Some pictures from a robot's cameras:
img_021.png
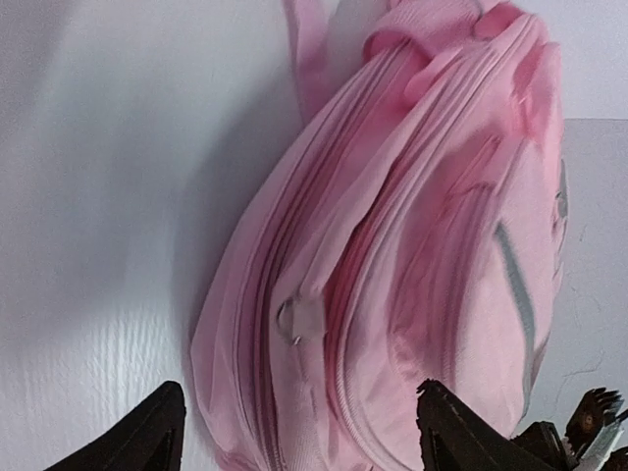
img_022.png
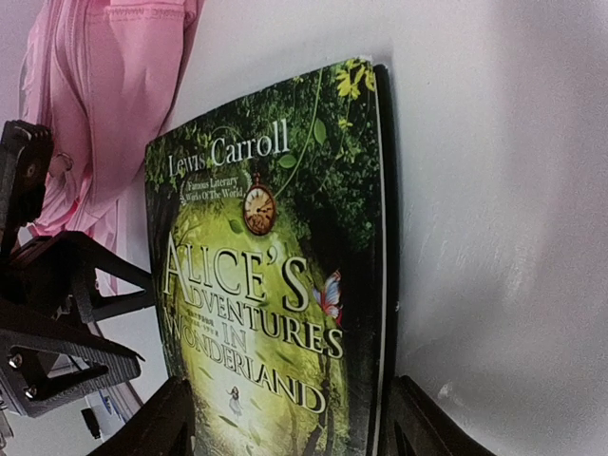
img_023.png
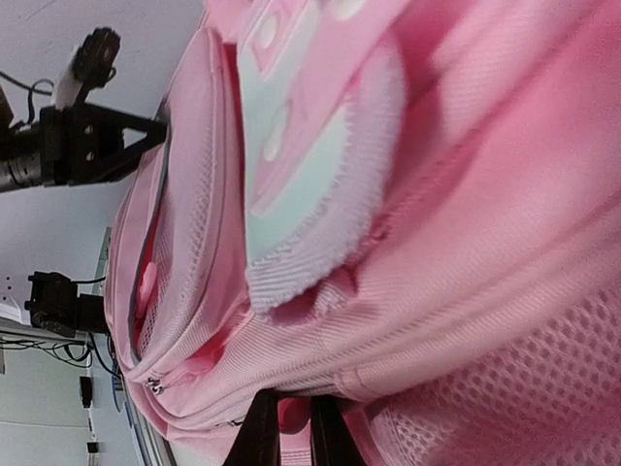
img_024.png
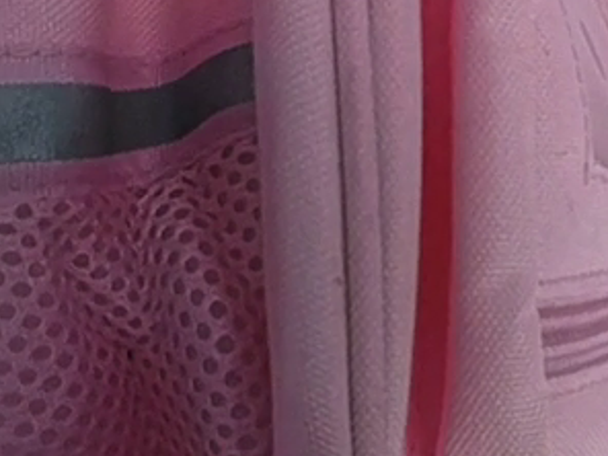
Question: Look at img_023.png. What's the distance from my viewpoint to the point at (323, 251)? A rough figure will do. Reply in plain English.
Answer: I'd estimate 0.08 m.

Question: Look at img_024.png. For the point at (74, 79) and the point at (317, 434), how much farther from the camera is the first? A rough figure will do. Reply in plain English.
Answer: Roughly 0.03 m farther from the camera.

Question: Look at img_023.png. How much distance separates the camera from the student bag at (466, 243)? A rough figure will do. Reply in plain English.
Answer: Around 0.06 m.

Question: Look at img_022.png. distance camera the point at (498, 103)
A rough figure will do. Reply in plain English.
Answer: The depth is 0.07 m.

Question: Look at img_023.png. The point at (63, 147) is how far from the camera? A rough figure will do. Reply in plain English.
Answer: Approximately 0.20 m.

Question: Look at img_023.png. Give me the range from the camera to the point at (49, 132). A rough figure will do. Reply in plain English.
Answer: Close to 0.19 m.

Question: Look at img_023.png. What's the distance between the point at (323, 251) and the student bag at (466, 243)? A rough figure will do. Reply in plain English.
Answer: I get 0.03 m.

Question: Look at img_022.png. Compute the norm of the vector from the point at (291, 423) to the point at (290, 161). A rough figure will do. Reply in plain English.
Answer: Just about 0.10 m.

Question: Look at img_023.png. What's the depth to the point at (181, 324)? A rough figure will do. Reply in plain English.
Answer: Close to 0.11 m.

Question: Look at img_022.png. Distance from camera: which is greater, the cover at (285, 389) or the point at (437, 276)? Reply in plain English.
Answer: The cover at (285, 389) lies farther out.

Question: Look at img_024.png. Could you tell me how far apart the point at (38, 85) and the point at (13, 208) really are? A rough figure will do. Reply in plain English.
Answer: approx 0.02 m

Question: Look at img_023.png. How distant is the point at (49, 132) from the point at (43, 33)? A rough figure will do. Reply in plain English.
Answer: ~0.37 m

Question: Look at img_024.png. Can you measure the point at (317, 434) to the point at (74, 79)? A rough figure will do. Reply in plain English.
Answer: They're about 0.06 m apart.

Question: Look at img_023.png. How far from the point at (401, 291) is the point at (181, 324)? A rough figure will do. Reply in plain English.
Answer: Estimated: 0.08 m.

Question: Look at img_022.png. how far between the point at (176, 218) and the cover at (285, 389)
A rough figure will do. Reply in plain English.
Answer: Approximately 0.10 m.

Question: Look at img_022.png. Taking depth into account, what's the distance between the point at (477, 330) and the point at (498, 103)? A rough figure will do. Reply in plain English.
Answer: It comes to 0.06 m.

